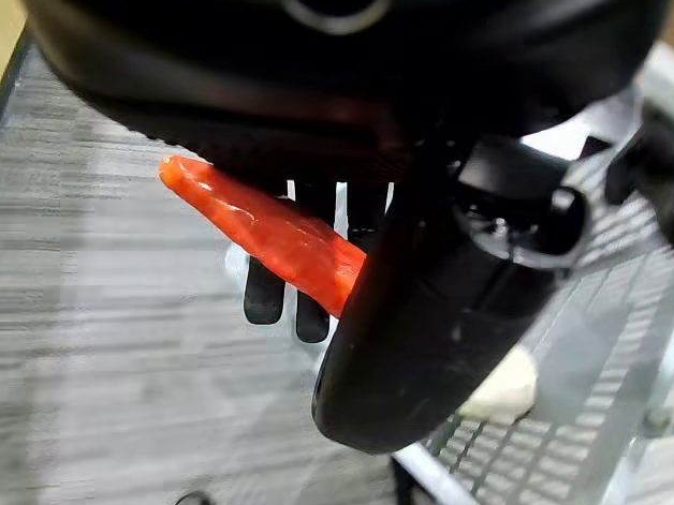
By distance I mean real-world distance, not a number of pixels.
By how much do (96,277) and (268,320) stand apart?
0.667 metres

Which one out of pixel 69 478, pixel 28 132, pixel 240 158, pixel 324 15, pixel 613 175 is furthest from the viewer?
pixel 28 132

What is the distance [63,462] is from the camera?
1.686 feet

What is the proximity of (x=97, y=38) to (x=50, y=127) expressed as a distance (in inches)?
39.48

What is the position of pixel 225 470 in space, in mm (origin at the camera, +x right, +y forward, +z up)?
(-188, 549, -371)

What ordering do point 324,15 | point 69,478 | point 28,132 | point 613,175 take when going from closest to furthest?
point 324,15, point 613,175, point 69,478, point 28,132

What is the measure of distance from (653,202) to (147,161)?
2.955ft

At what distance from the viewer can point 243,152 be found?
6.8 centimetres

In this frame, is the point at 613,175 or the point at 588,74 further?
the point at 613,175

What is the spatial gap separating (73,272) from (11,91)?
454 millimetres

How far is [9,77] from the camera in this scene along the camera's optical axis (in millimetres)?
723

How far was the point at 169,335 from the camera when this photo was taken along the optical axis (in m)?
0.630

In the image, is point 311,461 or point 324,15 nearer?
point 324,15

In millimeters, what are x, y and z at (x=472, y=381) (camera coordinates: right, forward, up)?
(25, 59, -24)

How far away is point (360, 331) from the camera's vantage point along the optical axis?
6.1 centimetres

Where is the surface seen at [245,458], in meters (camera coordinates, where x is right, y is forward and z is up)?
(-0.159, 0.562, -0.359)

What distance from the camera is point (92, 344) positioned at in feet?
1.963

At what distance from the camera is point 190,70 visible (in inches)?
1.83

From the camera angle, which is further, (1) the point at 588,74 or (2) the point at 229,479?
(2) the point at 229,479

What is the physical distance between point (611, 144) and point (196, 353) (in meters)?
0.664

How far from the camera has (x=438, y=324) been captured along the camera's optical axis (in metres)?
0.052

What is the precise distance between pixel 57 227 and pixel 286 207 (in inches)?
30.96

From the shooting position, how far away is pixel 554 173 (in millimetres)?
50
